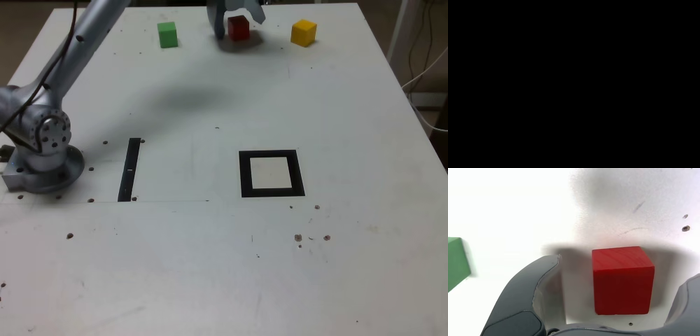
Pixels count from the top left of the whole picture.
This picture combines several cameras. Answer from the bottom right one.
* **the red cube @ column 622, row 280 est. width (millimeters):** 40
